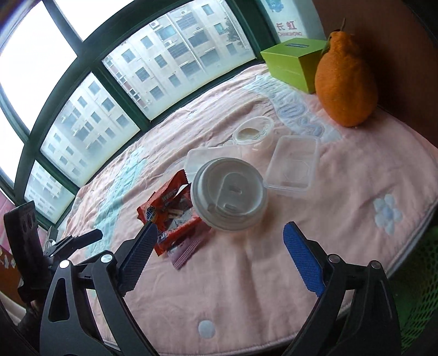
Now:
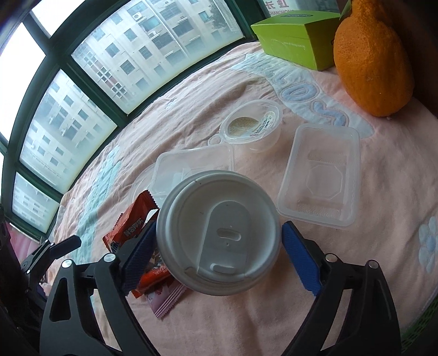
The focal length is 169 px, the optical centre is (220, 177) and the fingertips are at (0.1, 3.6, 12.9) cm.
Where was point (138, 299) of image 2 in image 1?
[160, 257]
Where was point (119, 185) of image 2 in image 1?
[147, 176]
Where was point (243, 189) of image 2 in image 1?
[244, 167]
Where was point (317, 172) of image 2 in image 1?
[294, 164]
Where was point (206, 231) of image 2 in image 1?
[222, 186]
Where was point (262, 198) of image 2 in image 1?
[256, 174]
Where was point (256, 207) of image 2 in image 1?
[251, 178]
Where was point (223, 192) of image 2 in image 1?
[232, 168]
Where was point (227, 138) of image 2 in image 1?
[237, 141]
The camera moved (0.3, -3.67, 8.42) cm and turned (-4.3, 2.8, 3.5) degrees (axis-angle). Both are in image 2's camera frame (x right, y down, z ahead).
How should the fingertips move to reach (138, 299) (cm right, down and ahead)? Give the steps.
Same point in image 1: (160, 257)
Lens distortion: too large to triangulate
Depth by eye ~ 14.8 cm
Right of the camera ~ -10.0 cm
Down from the camera ~ 15.0 cm
Offset = (right, down, depth) - fingertips = (-10.0, 15.0, 14.8) - (0.1, 3.6, 12.9) = (-10.1, 11.4, 1.9) cm
Between the fingers? no
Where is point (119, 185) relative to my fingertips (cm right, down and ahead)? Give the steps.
Same point in image 1: (147, 176)
Lens distortion: too large to triangulate
Depth by eye ~ 29.7 cm
Right of the camera ~ -20.3 cm
Down from the camera ~ 1.6 cm
Offset = (right, down, depth) - fingertips = (-20.3, 1.6, 29.7) - (0.1, 3.6, 12.9) = (-20.4, -2.0, 16.8) cm
Between the fingers? no
